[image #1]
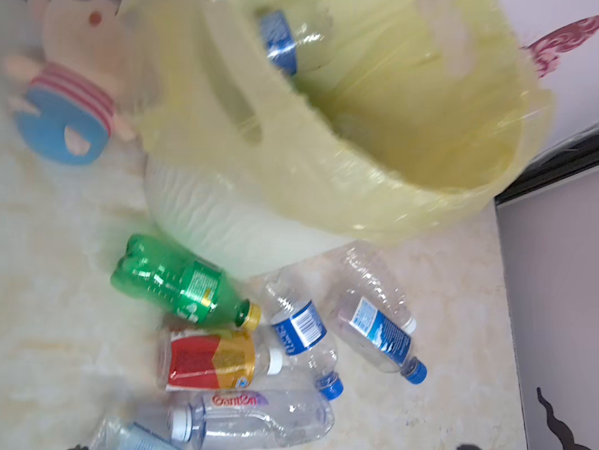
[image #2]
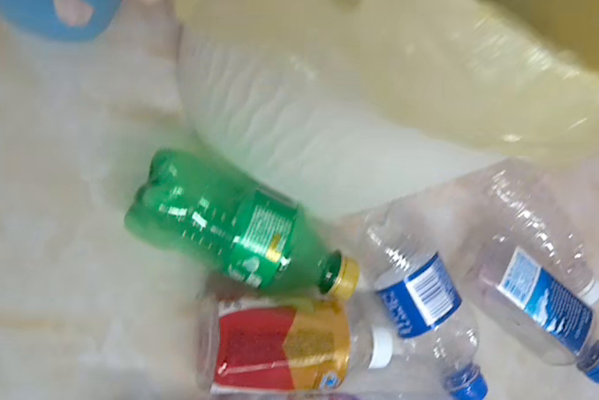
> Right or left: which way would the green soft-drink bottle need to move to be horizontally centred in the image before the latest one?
Right.
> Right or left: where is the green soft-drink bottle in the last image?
Left.
